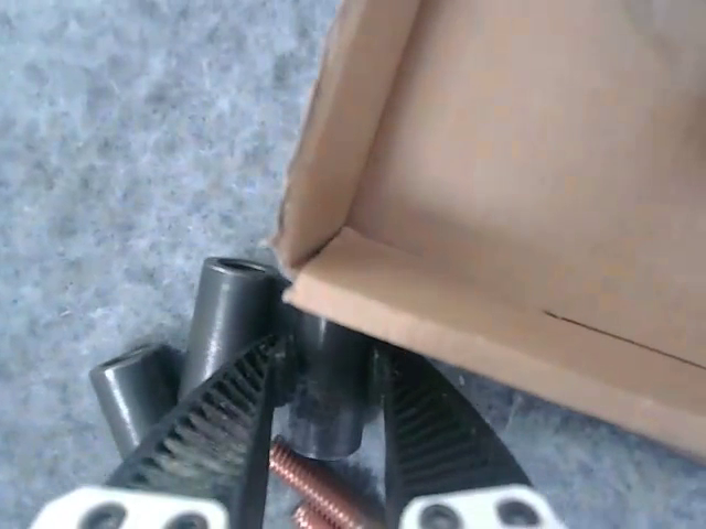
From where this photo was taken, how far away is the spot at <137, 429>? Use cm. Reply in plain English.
Depth: 12.8cm.
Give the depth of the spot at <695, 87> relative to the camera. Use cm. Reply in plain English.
The depth is 11.2cm.
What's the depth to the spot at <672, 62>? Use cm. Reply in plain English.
About 11.2cm.
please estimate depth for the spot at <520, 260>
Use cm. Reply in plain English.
The camera is 12.3cm from the spot at <520, 260>.
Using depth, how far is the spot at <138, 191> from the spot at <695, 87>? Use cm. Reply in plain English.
I get 13.8cm.
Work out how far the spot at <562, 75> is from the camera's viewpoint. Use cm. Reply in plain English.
Maybe 11.6cm.
